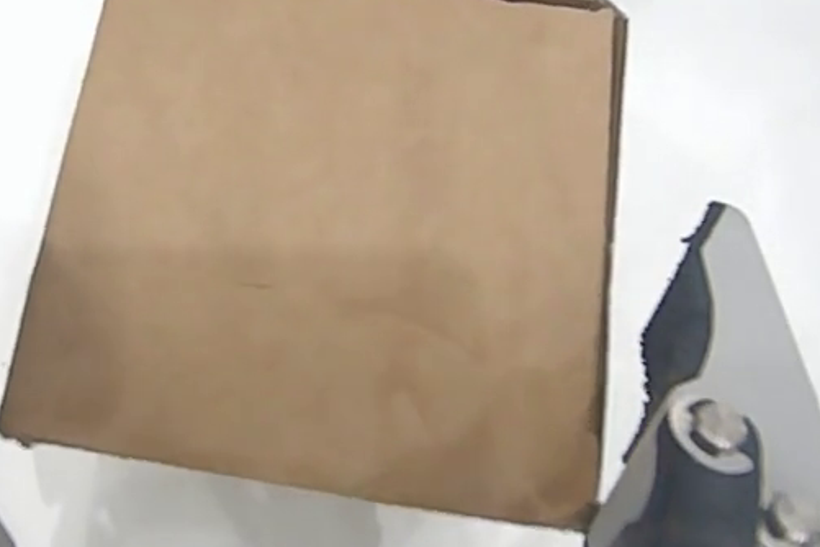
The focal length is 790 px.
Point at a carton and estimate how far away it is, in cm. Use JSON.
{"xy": [334, 207], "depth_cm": 11.3}
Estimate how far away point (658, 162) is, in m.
0.205
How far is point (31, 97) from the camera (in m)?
0.204
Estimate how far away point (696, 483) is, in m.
0.076
